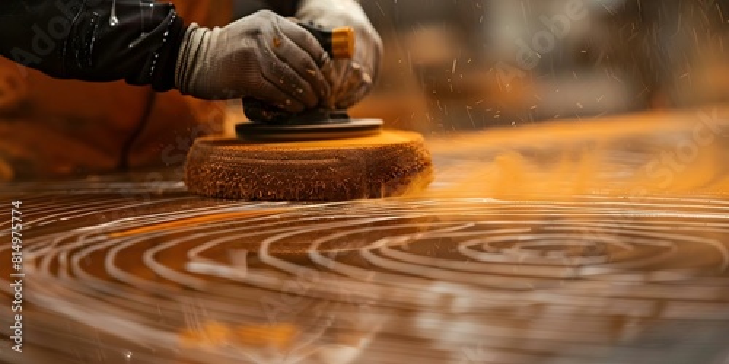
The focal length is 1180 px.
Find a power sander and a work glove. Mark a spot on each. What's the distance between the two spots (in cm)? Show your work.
Power sander: pixel (308, 152), depth ~ 87.7 cm
Work glove: pixel (254, 63), depth ~ 89.8 cm
Difference across the image ~ 8.0 cm
Depth difference = 89.8 - 87.7 = 2.1 cm
Straight-line distance = sqrt(difference across the image**2 + depth difference**2) = sqrt(8.0**2 + 2.1**2) = 8.3 cm
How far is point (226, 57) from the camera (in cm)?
90.1
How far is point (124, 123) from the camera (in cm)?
114.6
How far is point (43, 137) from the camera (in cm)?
109.4
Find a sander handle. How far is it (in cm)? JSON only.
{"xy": [317, 115], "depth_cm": 95.5}
